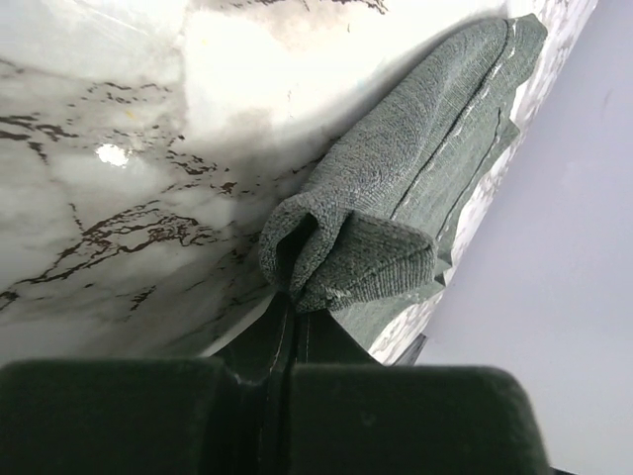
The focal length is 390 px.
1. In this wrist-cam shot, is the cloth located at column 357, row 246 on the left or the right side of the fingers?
right
